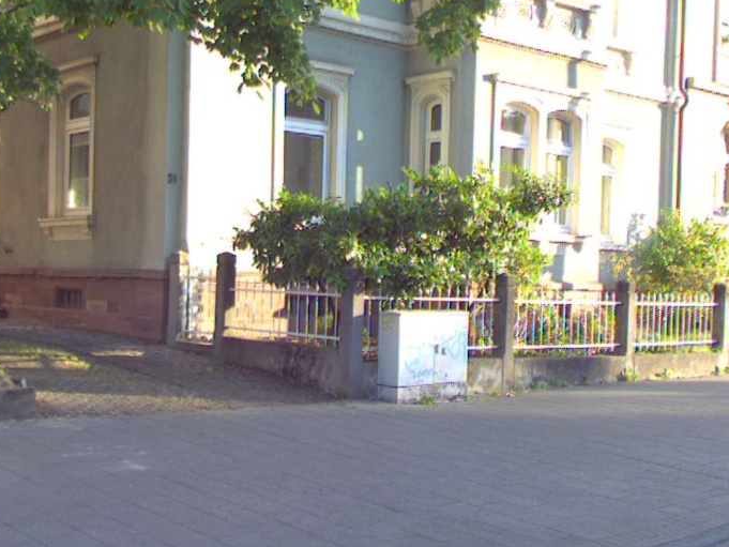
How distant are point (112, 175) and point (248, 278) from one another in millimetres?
2509

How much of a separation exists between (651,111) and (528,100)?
568cm

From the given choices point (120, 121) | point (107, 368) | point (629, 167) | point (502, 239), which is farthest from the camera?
point (629, 167)

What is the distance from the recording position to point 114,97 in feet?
49.9

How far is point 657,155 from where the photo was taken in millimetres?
22290

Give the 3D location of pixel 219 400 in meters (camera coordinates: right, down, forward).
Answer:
(-1.47, 1.24, 10.62)

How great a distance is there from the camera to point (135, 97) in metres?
14.8

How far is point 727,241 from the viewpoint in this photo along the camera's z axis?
2158cm

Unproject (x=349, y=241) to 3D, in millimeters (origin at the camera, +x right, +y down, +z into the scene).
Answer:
(-184, -331, 11367)

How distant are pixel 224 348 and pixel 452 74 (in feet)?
19.8

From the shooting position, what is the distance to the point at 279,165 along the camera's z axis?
15.5 metres

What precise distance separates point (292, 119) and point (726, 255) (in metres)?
10.3

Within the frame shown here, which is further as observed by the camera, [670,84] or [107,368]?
[670,84]

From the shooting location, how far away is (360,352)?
37.9ft

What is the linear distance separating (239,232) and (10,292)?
6.48 m

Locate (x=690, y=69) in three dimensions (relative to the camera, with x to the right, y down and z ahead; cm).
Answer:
(668, -406, 2306)

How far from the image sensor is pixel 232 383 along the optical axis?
37.7 ft

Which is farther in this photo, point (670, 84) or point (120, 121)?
point (670, 84)

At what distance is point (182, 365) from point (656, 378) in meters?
6.68

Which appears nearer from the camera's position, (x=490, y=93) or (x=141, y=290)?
(x=141, y=290)

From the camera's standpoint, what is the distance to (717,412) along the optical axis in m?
12.1

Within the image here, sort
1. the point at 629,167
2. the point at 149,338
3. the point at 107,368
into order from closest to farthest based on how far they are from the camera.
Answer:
the point at 107,368, the point at 149,338, the point at 629,167

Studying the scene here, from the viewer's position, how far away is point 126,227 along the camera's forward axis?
49.0 feet
